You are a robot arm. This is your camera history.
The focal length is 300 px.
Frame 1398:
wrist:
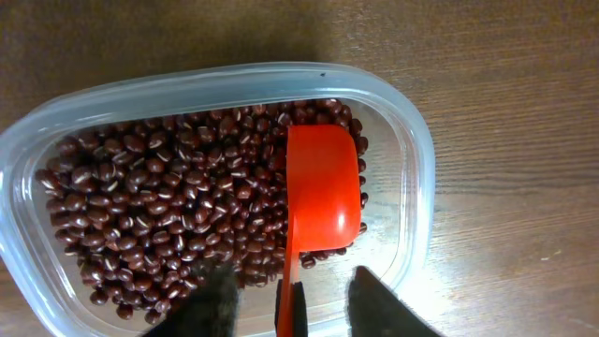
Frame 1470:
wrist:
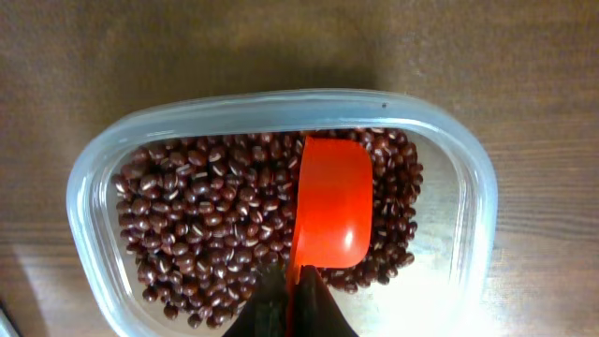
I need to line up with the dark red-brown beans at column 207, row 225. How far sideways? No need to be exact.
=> left 4 centimeters
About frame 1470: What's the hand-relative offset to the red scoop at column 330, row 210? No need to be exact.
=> right 1 centimeter, then up 1 centimeter, then forward 2 centimeters
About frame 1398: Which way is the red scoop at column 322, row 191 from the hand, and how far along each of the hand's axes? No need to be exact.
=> right 1 centimeter, then up 1 centimeter, then forward 3 centimeters
